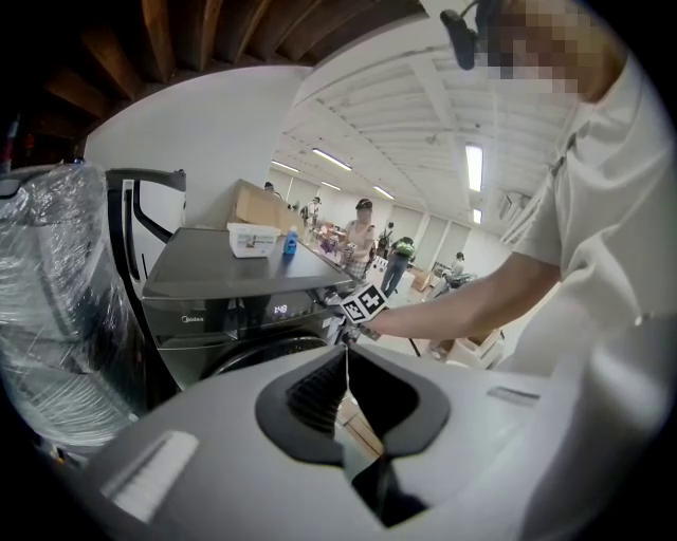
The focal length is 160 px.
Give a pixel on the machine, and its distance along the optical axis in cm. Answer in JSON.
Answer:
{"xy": [243, 305], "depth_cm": 31.3}

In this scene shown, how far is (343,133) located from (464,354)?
421.9 centimetres

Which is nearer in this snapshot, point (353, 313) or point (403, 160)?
point (353, 313)

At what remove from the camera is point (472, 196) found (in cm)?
269.2

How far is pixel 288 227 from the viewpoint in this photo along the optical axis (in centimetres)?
114.1

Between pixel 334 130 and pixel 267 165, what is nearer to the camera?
pixel 267 165

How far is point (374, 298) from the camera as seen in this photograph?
36.3 centimetres

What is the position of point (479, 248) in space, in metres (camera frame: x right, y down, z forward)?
(3.852, -0.528, 3.657)

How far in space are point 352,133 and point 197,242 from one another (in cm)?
321.8

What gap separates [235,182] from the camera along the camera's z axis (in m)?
1.224

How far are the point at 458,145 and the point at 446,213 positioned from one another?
319.1 centimetres

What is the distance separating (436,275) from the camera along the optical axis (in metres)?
4.290

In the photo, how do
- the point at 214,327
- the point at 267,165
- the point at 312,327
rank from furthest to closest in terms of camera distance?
the point at 267,165
the point at 312,327
the point at 214,327

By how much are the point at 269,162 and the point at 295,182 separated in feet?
13.321

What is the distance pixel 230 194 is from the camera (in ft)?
4.066

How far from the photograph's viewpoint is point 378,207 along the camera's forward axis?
4.864 meters

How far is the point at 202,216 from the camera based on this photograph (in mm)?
1116

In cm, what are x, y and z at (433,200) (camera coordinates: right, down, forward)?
(261.1, -195.2, 404.7)
